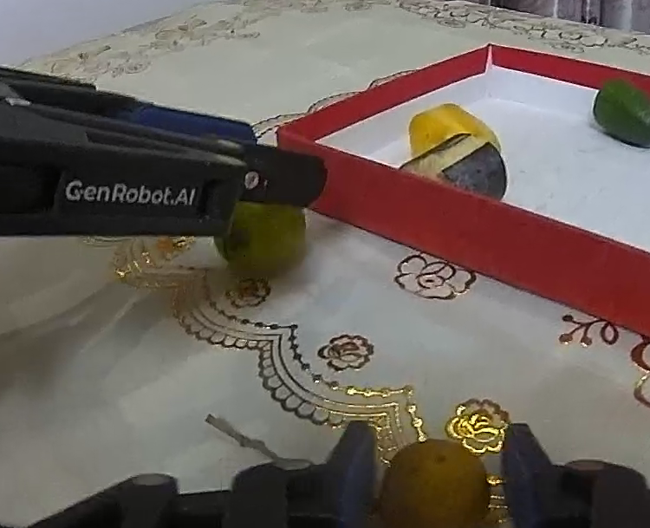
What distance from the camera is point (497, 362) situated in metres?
0.197

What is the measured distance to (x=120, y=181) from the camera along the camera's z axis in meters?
0.133

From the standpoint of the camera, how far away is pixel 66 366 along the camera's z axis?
8.54 inches

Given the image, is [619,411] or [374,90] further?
[374,90]

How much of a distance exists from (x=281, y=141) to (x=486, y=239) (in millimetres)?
104

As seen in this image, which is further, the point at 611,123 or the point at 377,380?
the point at 611,123

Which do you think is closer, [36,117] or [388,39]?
[36,117]

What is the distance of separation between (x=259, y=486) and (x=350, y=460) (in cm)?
2.4

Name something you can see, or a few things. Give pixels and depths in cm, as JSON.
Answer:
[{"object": "round brown fruit", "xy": [434, 498], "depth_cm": 13.4}]

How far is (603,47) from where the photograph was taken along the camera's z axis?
0.478 metres

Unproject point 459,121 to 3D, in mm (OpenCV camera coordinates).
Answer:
(62, -68, 296)

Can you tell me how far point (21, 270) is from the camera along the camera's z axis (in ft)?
0.899

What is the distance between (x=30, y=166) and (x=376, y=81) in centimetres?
35.4

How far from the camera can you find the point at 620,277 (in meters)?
0.189

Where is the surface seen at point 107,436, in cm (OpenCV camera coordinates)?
(-6.9, 5.2, 18.7)

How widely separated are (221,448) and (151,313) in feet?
0.252

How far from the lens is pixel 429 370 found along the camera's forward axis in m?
0.199

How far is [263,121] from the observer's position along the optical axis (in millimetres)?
393
